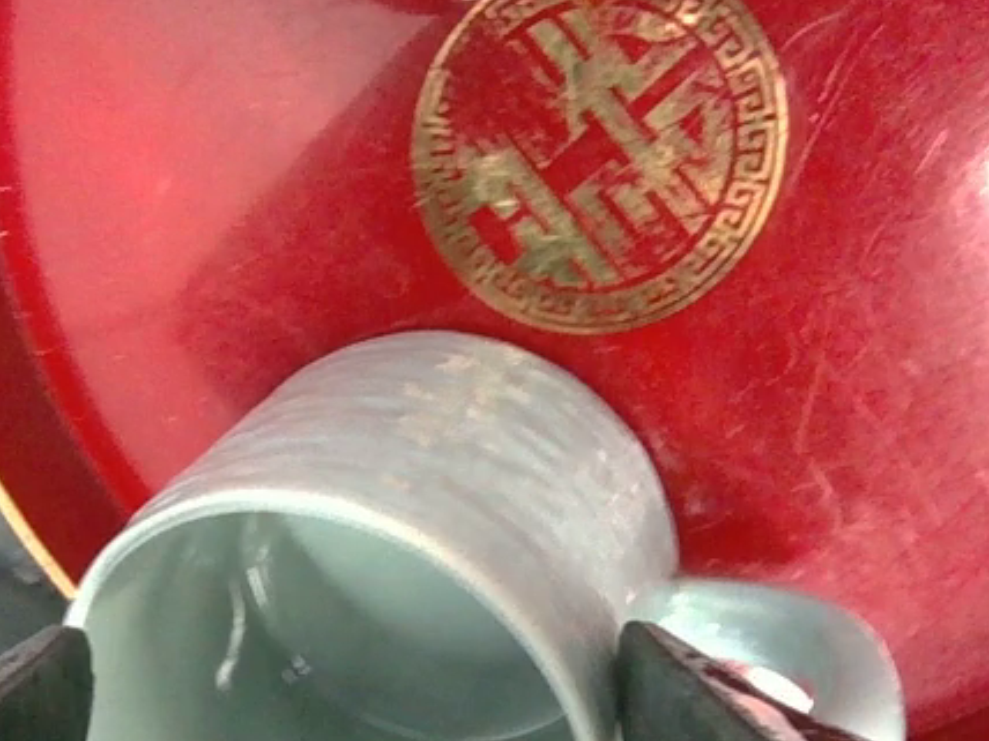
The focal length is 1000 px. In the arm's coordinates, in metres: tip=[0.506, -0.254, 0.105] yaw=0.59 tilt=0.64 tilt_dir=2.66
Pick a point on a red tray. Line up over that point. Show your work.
Red tray: at (888, 206)
Spot straight below the gripper: (478, 479)
Error right in the image ≈ 0.075 m
Error up in the image ≈ 0.060 m
Image right, in the arm's axes = (cos(yaw), sin(yaw)) = (cos(0.59), sin(0.59)) = (0.831, 0.556)
Image up, in the arm's axes = (-sin(yaw), cos(yaw)) = (-0.556, 0.831)
Move = error right · image right + error up · image up = 0.075 · (0.831, 0.556) + 0.060 · (-0.556, 0.831) = (0.029, 0.092) m
Goal = tip + move = (0.506, -0.254) + (0.029, 0.092) = (0.535, -0.162) m
Distance to move = √(0.029² + 0.092²) = 0.096 m
Lined up to begin with (within 0.02 m)? 0.096 ≥ 0.02, so no
